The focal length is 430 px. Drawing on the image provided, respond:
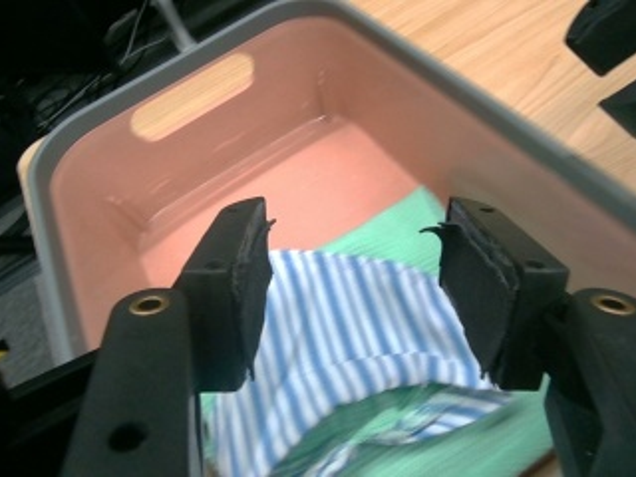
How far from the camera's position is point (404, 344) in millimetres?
194

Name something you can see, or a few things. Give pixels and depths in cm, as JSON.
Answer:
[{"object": "blue-and-white striped cloth", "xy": [352, 320], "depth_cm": 20.3}]

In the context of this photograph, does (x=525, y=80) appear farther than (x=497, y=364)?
Yes

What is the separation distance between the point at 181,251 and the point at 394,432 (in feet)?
0.58

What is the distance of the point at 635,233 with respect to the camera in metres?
0.14

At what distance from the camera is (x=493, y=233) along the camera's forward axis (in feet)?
0.29

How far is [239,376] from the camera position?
82 mm

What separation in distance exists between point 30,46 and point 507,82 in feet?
5.44

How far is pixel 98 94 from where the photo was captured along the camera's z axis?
161.0 centimetres

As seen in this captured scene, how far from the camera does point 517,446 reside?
176 mm

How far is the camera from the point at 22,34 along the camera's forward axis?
1.40m

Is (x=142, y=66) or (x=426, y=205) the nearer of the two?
(x=426, y=205)

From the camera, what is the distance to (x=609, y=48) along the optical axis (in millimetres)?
134

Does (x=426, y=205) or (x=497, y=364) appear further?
(x=426, y=205)

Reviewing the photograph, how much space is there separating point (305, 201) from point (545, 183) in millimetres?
150

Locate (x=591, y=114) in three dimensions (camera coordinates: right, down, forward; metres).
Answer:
(0.175, -0.079, 0.271)

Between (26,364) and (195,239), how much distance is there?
42.32 inches

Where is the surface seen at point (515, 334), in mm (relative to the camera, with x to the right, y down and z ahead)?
(36, 18, 78)
